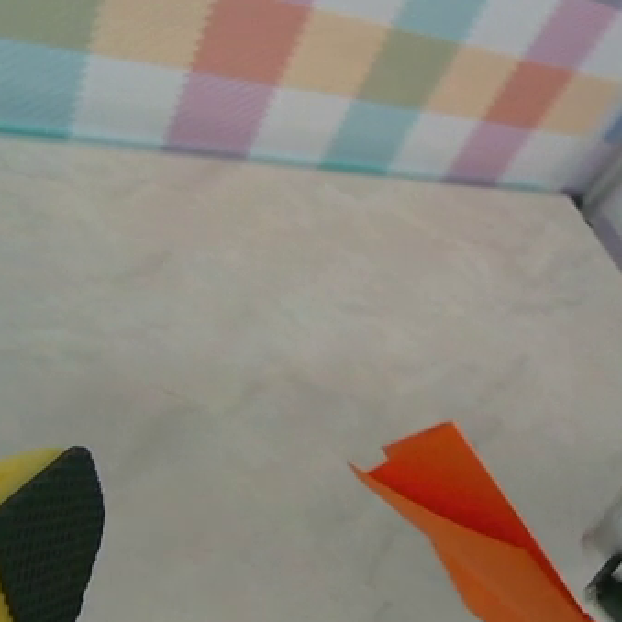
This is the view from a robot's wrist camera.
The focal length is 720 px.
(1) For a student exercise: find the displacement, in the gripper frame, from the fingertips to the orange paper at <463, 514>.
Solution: Right: 34 mm, down: 193 mm and forward: 163 mm.
